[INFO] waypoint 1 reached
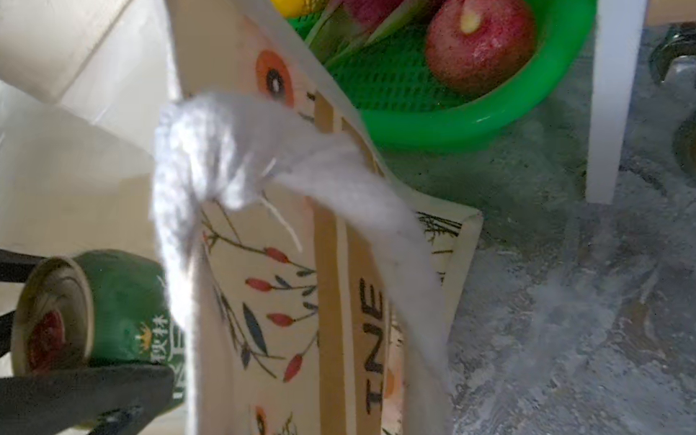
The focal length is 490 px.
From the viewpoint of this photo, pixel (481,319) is 13.0 inches away.
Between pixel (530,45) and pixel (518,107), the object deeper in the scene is pixel (530,45).
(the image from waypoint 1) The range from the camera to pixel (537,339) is 12.6 inches.
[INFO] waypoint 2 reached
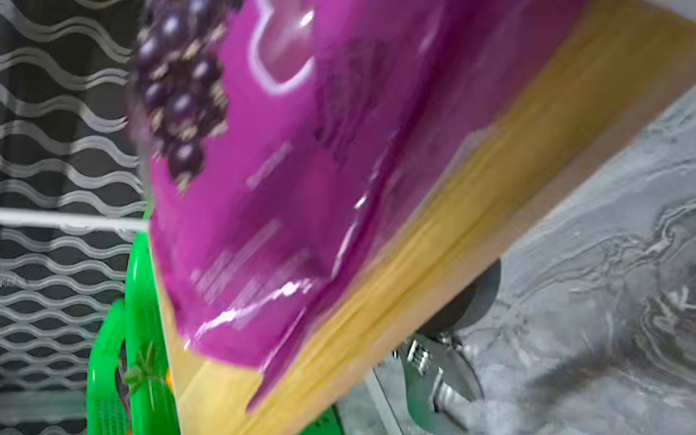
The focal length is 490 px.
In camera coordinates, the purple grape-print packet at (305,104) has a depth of 5.4 inches.
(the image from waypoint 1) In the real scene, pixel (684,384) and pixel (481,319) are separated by 3.4 inches, point to point.
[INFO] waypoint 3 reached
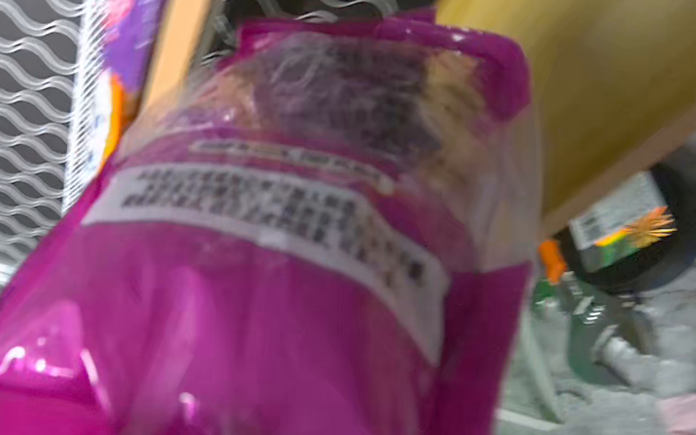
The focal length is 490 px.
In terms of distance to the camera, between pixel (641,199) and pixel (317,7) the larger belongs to pixel (317,7).
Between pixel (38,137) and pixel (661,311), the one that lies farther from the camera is pixel (38,137).
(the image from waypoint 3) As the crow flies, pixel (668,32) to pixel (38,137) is 27.2 inches.
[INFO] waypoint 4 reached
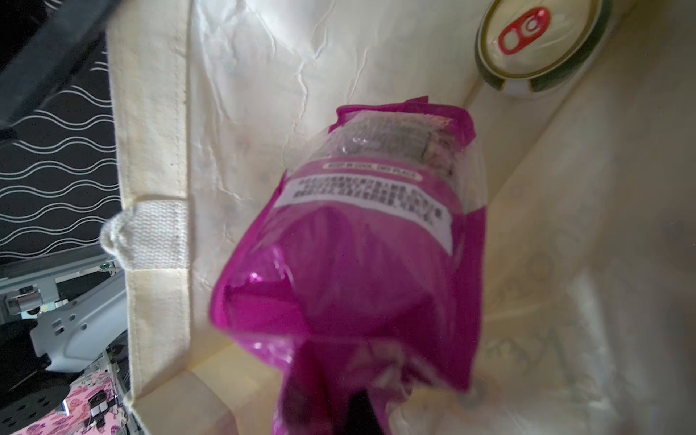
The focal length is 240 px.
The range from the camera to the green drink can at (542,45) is 5.5 inches.
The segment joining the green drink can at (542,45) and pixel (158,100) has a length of 8.4 inches.
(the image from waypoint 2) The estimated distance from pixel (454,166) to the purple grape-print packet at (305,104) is 1.6 inches.
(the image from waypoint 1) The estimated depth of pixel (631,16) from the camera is 7.5 inches.
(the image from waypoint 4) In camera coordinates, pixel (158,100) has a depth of 4.9 inches.
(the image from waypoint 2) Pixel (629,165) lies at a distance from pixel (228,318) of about 9.0 inches.
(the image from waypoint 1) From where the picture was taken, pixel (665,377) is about 11.8 inches away.
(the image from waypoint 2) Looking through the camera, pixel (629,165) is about 11.5 inches away.
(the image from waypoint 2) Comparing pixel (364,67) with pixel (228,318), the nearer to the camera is pixel (364,67).
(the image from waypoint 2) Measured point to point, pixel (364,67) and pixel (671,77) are 2.4 inches apart.
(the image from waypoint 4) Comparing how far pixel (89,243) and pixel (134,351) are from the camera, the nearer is pixel (134,351).
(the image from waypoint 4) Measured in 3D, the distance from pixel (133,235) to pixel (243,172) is 2.7 inches.
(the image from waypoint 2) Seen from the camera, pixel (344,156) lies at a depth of 5.0 inches.
